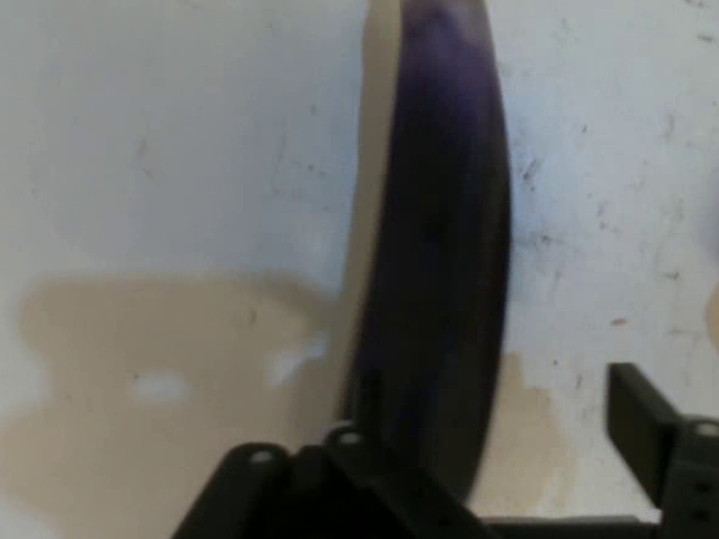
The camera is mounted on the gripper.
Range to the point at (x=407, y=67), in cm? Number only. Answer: 24.6
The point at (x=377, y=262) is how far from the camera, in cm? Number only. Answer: 25.0
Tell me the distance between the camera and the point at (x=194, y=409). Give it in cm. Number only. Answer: 24.9
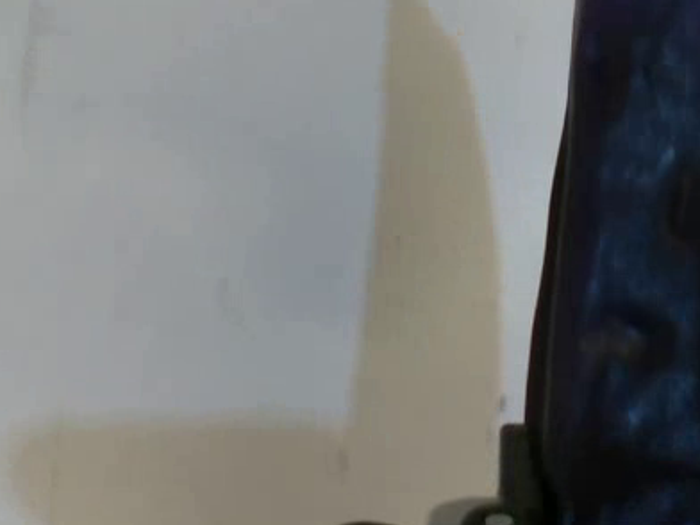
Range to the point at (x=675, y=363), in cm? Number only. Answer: 15.0
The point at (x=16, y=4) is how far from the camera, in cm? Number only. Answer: 35.0
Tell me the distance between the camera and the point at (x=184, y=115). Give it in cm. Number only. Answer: 34.5
